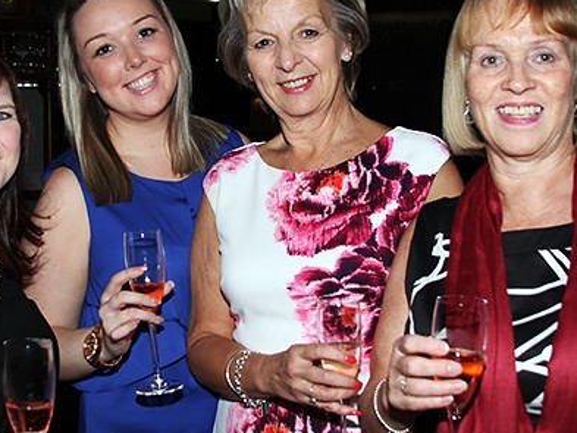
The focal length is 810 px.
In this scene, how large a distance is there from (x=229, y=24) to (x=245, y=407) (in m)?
1.13

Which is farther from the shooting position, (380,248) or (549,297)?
(380,248)

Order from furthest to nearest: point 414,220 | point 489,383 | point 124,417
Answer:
point 124,417, point 414,220, point 489,383

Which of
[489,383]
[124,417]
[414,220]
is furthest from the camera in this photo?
[124,417]

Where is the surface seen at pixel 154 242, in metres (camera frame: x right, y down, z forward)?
(-0.38, 0.08, 2.31)

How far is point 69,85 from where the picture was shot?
2.76m

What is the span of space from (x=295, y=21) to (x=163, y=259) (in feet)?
2.53

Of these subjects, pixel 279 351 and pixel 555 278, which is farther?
pixel 279 351

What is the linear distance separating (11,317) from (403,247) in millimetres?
1004

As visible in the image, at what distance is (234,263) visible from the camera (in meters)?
2.27

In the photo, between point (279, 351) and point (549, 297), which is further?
point (279, 351)

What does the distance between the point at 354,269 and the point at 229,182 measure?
0.50 meters

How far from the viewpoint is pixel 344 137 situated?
93.1 inches

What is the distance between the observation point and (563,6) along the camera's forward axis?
6.10 feet

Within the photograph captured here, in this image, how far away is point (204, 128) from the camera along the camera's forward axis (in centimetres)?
295

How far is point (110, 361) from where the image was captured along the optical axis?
8.00ft

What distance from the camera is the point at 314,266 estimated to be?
7.11 feet

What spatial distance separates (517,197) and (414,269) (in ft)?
0.97

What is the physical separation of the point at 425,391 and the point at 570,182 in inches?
27.5

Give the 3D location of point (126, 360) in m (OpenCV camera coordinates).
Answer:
(-0.51, 0.45, 2.53)

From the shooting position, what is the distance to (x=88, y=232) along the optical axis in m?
2.56

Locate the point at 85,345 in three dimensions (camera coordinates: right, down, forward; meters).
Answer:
(-0.61, 0.39, 2.41)

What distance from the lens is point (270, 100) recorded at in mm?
2352
